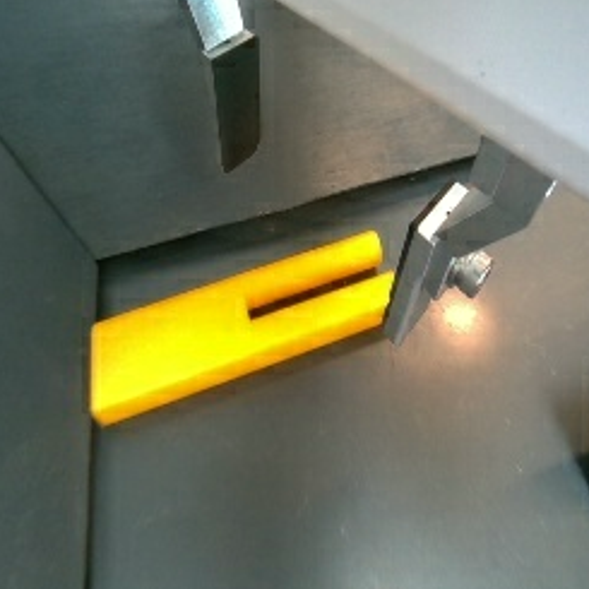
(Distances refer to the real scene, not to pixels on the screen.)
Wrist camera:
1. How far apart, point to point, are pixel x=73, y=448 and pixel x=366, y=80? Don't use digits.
Twenty-one centimetres
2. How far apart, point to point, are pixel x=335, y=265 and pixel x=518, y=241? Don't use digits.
Eleven centimetres
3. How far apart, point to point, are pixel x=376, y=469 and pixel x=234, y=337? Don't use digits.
Eight centimetres
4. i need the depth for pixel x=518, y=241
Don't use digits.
Twenty-two centimetres
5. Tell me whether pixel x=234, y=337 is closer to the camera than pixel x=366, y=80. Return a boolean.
True
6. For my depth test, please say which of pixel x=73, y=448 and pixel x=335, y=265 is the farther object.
Pixel x=335, y=265
